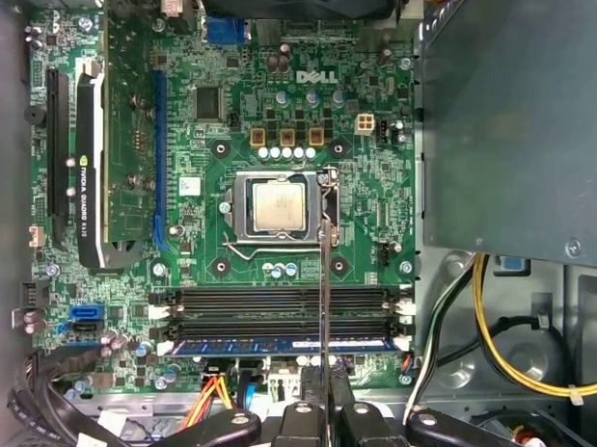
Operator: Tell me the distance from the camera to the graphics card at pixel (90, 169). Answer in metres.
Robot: ~0.171 m
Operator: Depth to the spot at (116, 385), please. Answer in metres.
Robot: ~0.239 m
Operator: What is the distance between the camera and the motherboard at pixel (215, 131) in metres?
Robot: ~0.244 m
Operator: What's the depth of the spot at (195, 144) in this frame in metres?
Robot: ~0.243 m
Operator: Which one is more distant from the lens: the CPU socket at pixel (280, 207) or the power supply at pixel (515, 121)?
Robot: The CPU socket
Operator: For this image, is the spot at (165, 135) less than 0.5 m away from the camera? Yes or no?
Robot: Yes
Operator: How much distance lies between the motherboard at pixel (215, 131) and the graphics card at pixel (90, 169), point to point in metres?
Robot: ~0.090 m
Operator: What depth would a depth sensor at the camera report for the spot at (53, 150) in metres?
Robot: ~0.230 m
